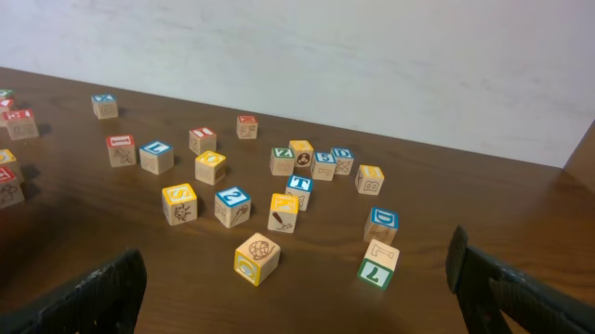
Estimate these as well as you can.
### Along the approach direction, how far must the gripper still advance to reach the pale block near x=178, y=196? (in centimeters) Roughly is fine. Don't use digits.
twenty centimetres

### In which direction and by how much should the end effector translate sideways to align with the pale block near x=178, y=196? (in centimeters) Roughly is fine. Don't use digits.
twelve centimetres left

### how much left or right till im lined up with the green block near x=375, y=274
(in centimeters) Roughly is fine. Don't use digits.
eight centimetres right

